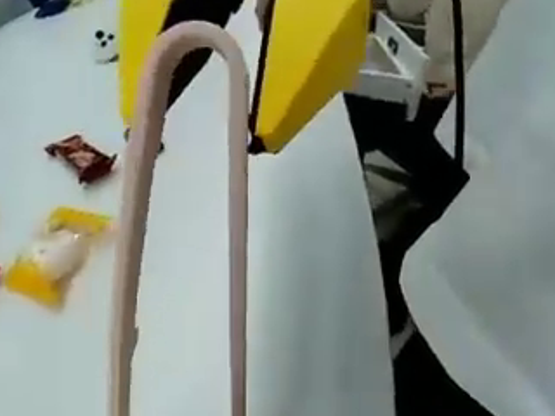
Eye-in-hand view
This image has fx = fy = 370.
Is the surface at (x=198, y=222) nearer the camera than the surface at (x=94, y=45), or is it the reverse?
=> The surface at (x=198, y=222) is closer.
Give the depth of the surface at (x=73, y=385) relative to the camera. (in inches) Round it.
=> 6 inches from the camera.
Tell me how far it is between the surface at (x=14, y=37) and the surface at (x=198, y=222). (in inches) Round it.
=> About 41 inches, straight-line.
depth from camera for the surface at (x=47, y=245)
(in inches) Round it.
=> About 7 inches.
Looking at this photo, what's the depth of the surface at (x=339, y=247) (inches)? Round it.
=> 9 inches or so.
